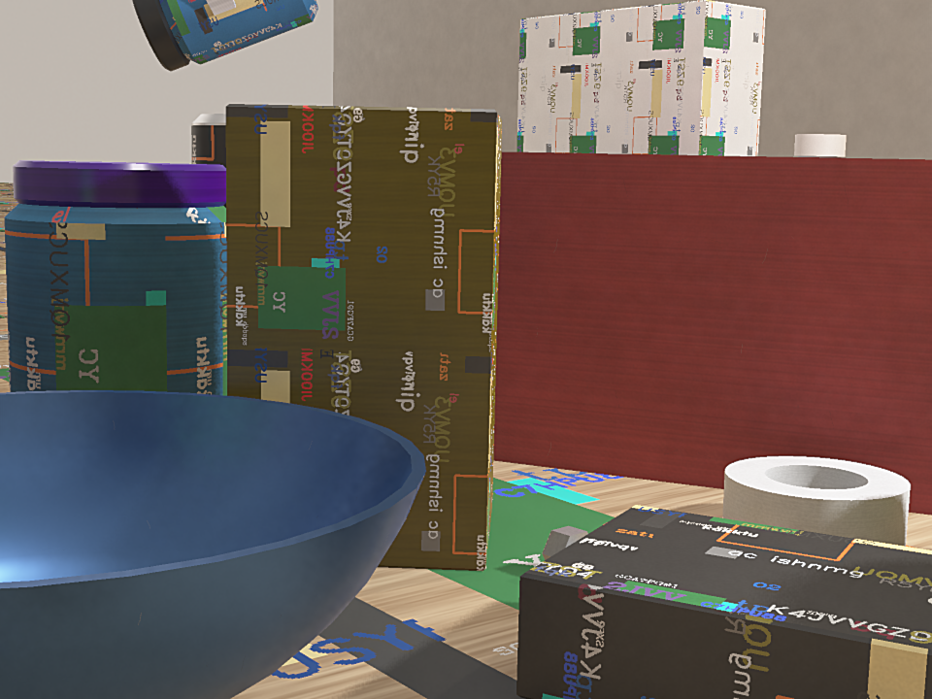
camera to the box at (375, 290) distance pls
Answer in cm. Reply in plain English. Roughly 35.6 centimeters from the viewpoint.
Is the gap between the camera and the jar at (117, 277) smaller than 20 centimeters? no
From the camera's point of view, is the surface at (289, 219) or the surface at (857, 238) farther away? Reply in plain English. the surface at (857, 238)
Estimate depth: the surface at (561, 3). Answer in cm. Reply in plain English. Approximately 444.9 centimeters.
How far back from the lens is the surface at (557, 173)? Answer in cm. Reply in plain English. The camera is 47.8 centimeters from the surface at (557, 173).
The surface at (929, 100) is less than 500 centimeters from camera, true? yes
